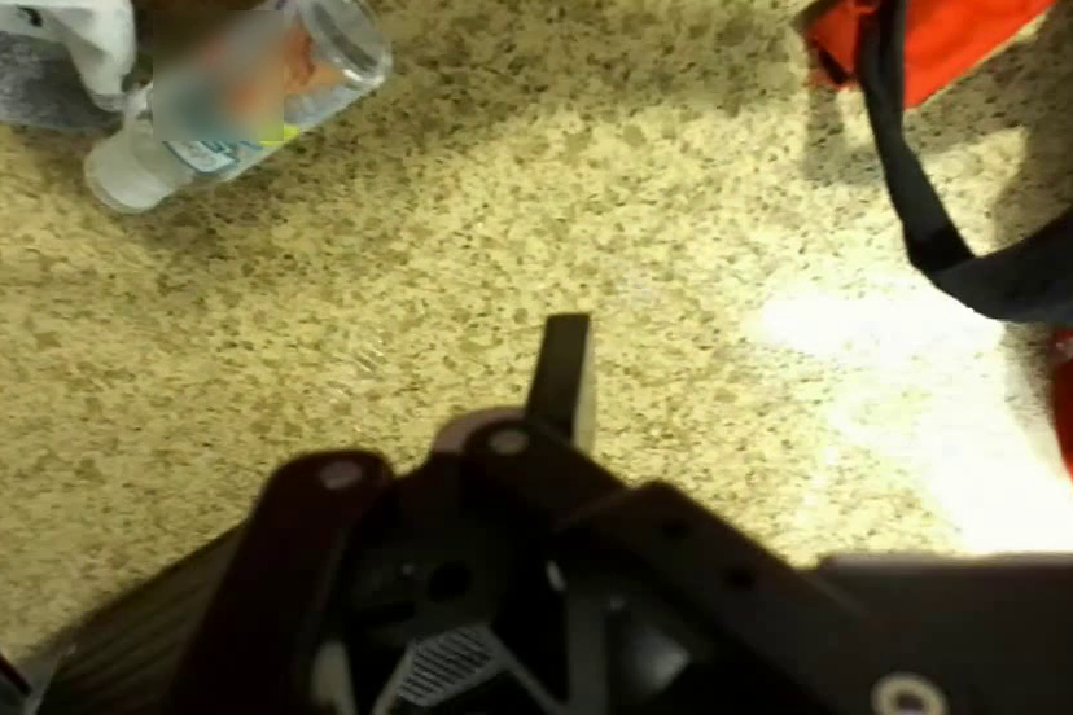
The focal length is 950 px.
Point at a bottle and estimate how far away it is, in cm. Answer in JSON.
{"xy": [294, 62], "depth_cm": 25.4}
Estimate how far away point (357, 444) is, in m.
0.404
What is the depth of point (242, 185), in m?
0.318
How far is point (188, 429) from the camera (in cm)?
39.4
